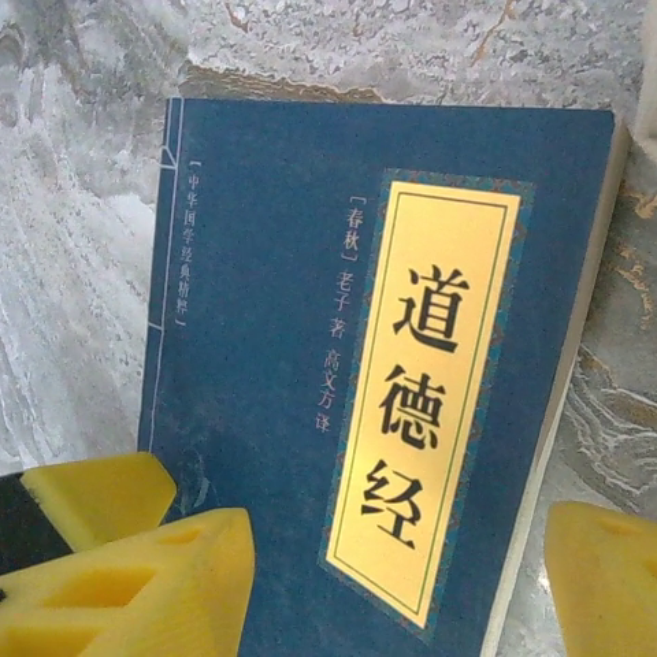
### what's the forward distance to the gold title label at pixel [426, 397] from the fingertips along the approach axis
Measure in mm. Number only.
26

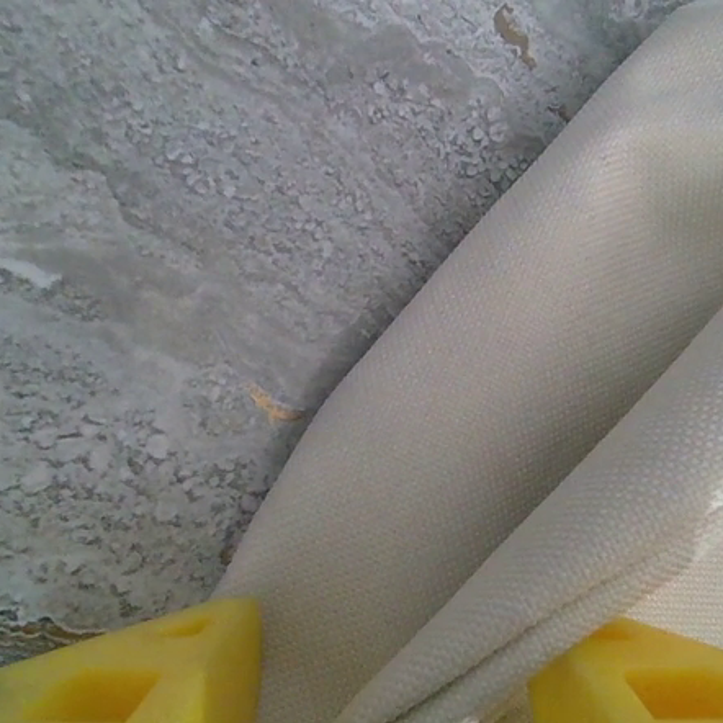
### what's the forward distance to the bag at pixel [589, 378] from the fingertips along the approach axis
Measure in mm. Number only.
25

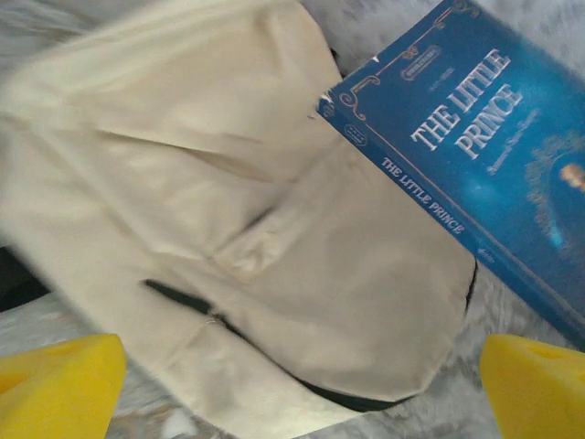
### what's the forward distance to the bag at pixel [275, 257] from the fingertips along the approach axis
Measure in mm. Number only.
175

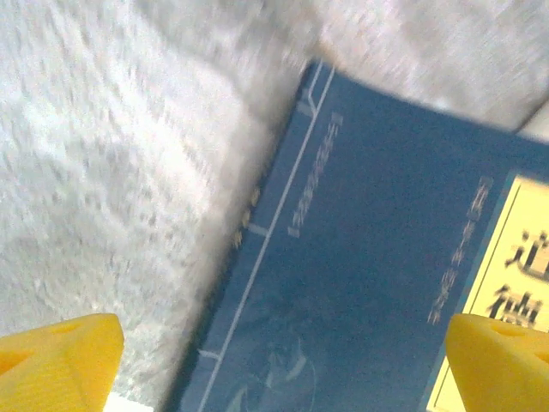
### what's the forward distance to the yellow cover label at pixel [519, 257] from the fingertips along the approach axis
Measure in mm. Number only.
33

